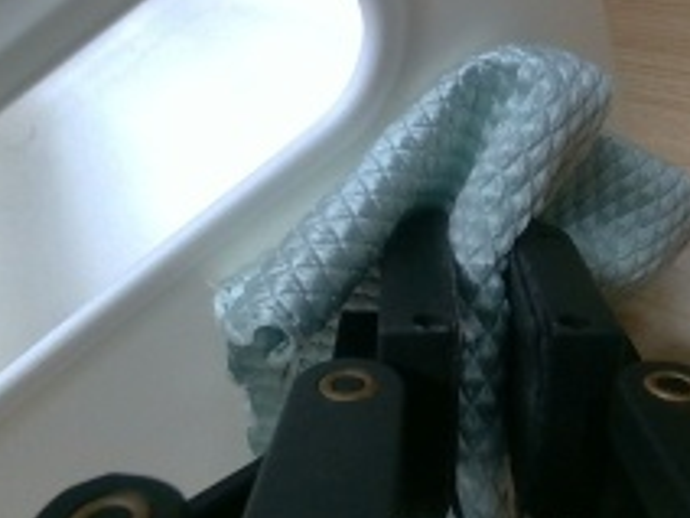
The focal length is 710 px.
The vector from pixel 323,434 to the cloth at 525,148 has a length of 0.05m.
The vector from pixel 346,193 to pixel 633,167 has a length of 0.05m.
The vector from pixel 99,496 to pixel 424,447 has a length of 0.03m.
The vector from pixel 330,363 to pixel 457,216 has a length of 0.03m.
The cloth at 525,148 appears at a camera distance of 0.10m.
The z-distance from the camera to pixel 330,363 is 0.08m.
The distance between the lens and pixel 633,167 is 0.12m.
